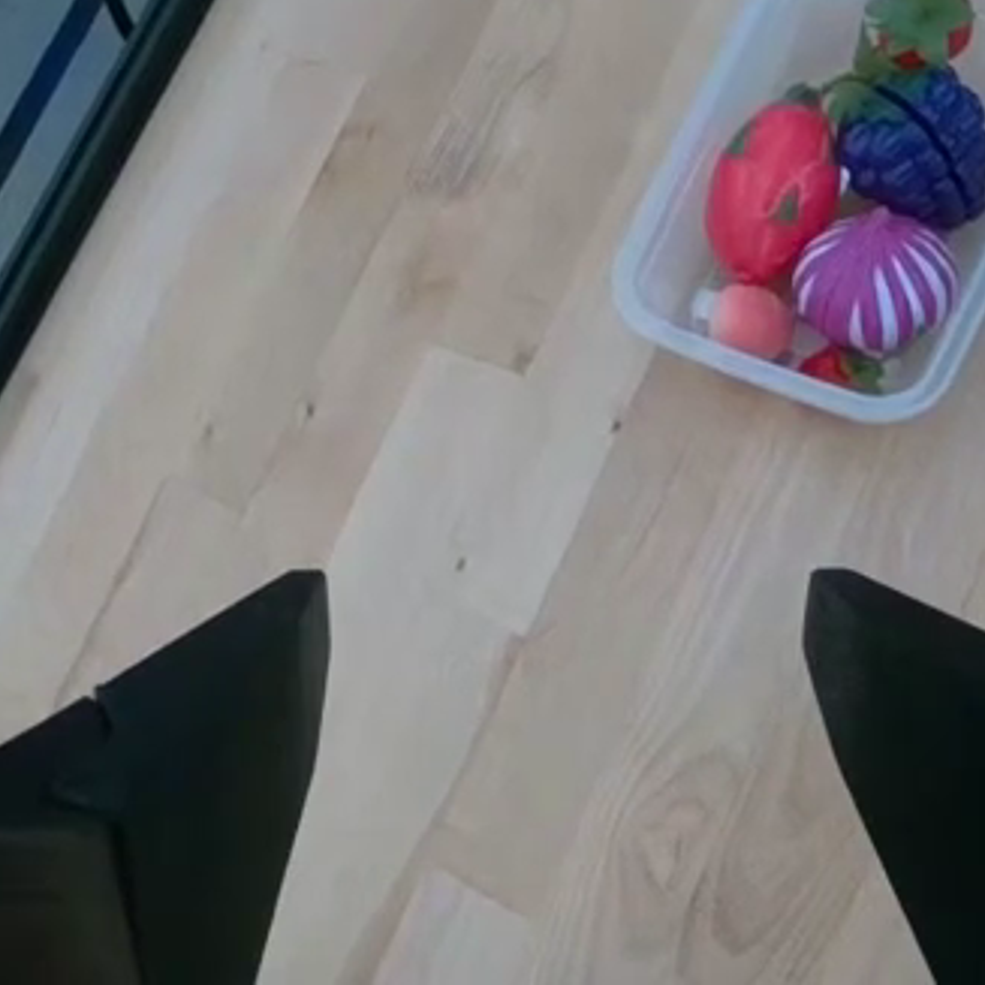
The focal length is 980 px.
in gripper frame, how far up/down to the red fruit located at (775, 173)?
up by 3.0 cm

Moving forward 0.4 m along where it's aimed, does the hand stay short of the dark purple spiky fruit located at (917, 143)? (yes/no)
no

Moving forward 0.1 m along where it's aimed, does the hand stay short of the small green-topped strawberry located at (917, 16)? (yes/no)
yes

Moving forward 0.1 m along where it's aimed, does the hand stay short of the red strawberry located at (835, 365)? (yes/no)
yes

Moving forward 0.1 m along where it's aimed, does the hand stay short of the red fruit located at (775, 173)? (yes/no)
yes

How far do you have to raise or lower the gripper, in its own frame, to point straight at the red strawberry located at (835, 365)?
down by 3.5 cm

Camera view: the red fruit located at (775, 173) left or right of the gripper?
right

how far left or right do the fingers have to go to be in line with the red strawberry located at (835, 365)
right by 11.4 cm

